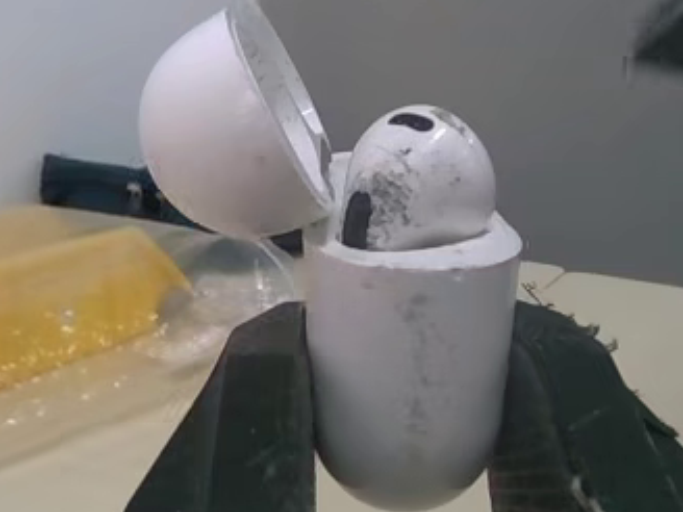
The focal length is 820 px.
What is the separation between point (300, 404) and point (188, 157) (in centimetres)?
2.5

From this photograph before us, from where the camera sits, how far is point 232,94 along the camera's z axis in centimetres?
7.5

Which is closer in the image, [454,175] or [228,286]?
[454,175]

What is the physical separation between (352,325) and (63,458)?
371 millimetres

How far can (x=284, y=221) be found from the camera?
3.12 inches

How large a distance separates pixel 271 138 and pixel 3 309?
44.7 cm

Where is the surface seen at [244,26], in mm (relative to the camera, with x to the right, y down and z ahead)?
(-10, -23, 80)

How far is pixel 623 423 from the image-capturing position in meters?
0.07

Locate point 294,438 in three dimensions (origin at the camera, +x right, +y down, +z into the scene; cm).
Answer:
(-0.4, 1.5, 6.9)

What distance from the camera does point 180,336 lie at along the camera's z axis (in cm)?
50.8

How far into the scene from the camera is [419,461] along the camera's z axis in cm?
7.6

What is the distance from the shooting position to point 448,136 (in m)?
0.07

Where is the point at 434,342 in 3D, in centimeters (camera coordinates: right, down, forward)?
(0.8, 0.8, 7.3)

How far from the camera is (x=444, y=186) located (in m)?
0.07

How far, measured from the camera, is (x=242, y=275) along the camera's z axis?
574mm

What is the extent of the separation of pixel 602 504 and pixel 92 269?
48.1 centimetres

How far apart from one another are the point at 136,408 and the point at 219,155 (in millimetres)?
403

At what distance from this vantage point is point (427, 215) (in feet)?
0.24

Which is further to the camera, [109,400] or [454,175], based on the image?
[109,400]

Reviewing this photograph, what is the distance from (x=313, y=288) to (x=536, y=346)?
0.073ft

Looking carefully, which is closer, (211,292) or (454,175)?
(454,175)
